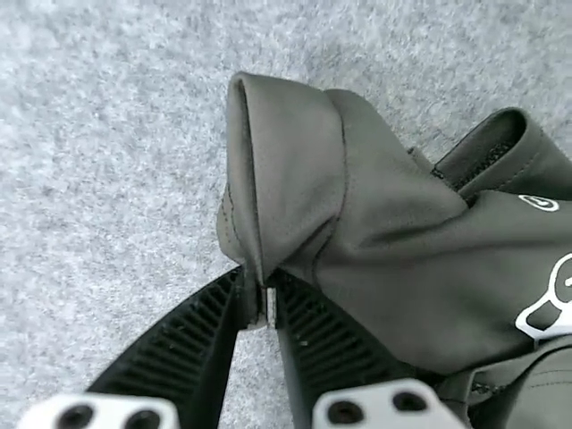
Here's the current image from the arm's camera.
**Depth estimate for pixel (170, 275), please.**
approx. 17.8 centimetres

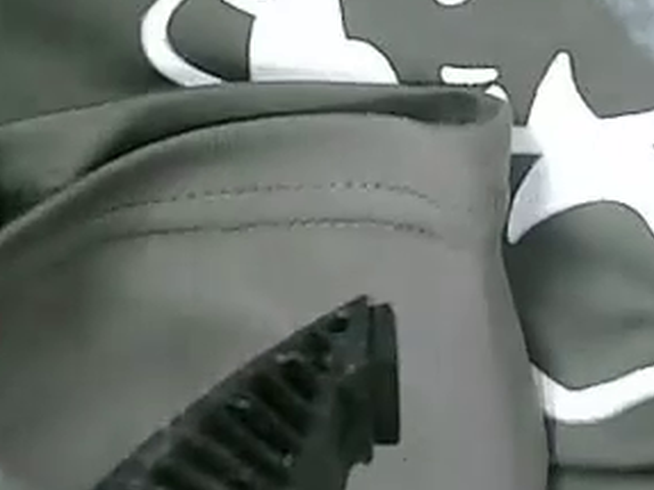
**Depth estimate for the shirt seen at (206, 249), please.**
approx. 18.7 centimetres

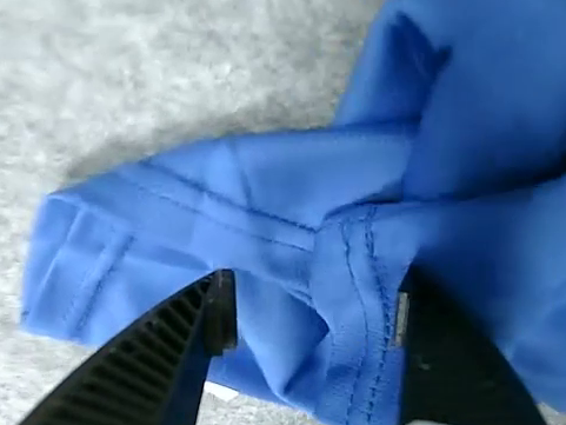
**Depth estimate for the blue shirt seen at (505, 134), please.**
approx. 12.0 centimetres

